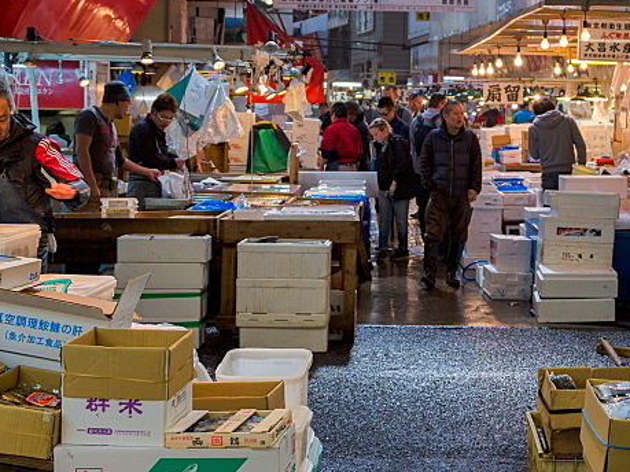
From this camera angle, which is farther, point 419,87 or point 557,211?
point 419,87

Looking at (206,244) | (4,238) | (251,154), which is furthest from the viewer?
(251,154)

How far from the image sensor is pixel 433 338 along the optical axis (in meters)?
8.25

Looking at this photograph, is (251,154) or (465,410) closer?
(465,410)

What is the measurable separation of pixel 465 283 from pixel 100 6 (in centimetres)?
505

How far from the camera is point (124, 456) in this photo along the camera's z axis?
3359 millimetres

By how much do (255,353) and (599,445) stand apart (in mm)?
1935

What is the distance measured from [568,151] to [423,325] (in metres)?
3.05

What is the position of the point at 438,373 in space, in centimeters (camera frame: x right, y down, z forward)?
(92, 102, 718)

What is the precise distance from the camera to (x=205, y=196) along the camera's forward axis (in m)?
10.0

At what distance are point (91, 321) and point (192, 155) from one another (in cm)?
788

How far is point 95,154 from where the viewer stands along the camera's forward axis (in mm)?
9302

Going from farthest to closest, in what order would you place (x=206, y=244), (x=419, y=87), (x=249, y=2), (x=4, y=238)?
(x=419, y=87) → (x=249, y=2) → (x=206, y=244) → (x=4, y=238)

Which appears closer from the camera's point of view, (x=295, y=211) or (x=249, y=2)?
(x=295, y=211)

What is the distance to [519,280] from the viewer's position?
32.0 feet

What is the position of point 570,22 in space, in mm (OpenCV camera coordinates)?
(3754, -3145, 13794)

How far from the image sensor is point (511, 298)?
984 cm

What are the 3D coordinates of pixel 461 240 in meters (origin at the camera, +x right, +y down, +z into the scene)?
(1.58, 0.05, 10.37)

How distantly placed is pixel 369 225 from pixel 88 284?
734cm

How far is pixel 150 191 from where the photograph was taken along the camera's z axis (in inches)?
406

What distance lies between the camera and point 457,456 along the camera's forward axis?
5547 millimetres

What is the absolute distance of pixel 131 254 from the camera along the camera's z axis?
773cm

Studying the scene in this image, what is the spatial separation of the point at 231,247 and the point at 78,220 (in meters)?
1.25
